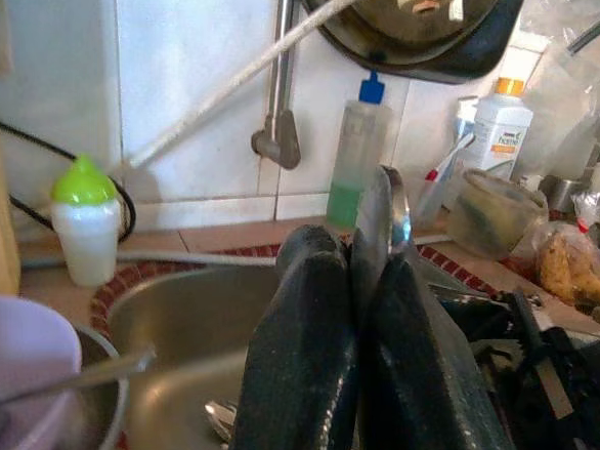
Prompt: Can you tell how far the surface at (377,289) is from the camera (cm)? Leave out the unit.
Response: 6.8

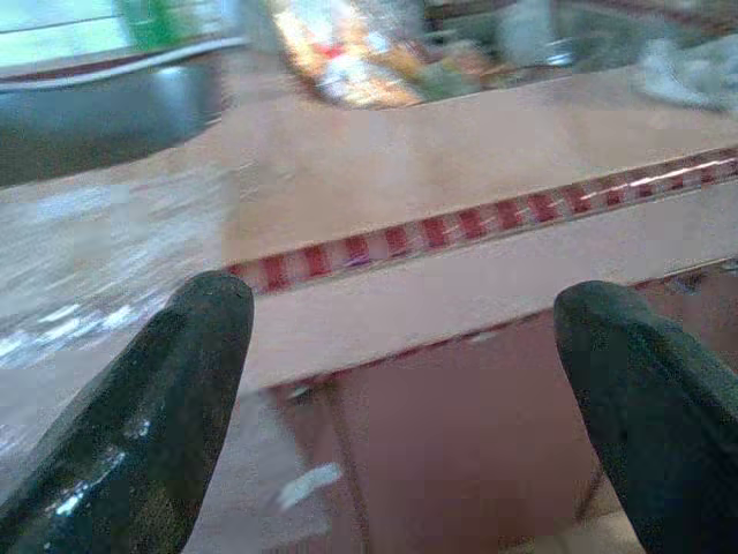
Prompt: Can you tell how far the surface at (355,51) is from the camera (cm)? Leave out the unit.
Response: 42.2

